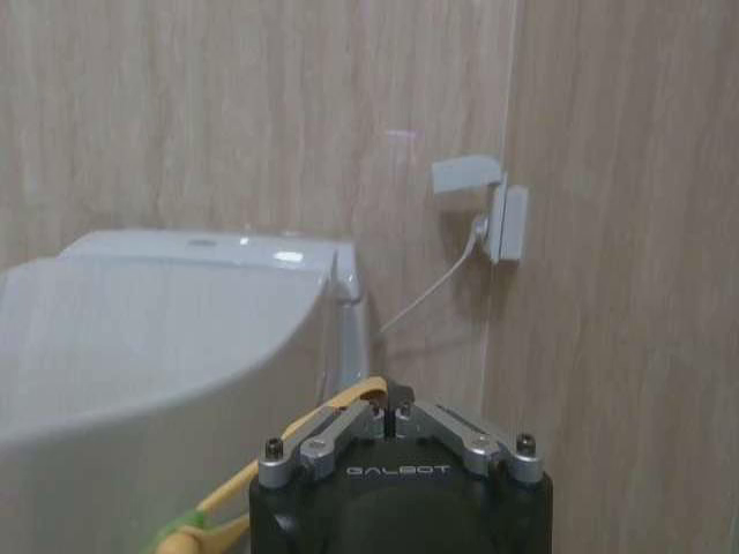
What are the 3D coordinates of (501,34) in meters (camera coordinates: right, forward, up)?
(0.250, 0.714, 0.355)

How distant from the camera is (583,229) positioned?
16.36 inches

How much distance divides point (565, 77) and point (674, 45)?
20.1cm

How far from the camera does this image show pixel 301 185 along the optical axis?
2.510 ft

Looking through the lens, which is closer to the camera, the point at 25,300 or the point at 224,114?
the point at 25,300

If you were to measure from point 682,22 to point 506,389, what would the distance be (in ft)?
1.462

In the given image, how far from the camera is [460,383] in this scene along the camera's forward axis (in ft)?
2.441

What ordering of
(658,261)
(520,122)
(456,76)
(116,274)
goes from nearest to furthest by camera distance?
(658,261) → (116,274) → (520,122) → (456,76)

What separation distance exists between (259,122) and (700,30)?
682mm

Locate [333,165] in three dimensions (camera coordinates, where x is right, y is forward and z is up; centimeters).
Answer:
(-8.0, 75.9, 17.4)

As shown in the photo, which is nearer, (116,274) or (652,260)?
(652,260)

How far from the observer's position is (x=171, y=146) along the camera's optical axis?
759 mm

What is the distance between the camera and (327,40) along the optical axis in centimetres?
73.0

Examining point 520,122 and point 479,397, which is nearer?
point 520,122

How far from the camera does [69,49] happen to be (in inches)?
29.24

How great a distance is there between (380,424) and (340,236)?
63.5 centimetres

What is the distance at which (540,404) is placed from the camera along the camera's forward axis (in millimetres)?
492

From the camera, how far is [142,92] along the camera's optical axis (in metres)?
0.747

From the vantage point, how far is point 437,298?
0.761 m

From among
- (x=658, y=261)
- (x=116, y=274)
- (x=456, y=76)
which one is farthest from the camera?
(x=456, y=76)

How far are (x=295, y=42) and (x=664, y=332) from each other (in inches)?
27.63

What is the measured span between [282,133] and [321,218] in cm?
15.1

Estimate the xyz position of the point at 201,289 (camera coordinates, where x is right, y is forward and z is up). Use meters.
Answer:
(-0.195, 0.423, -0.009)
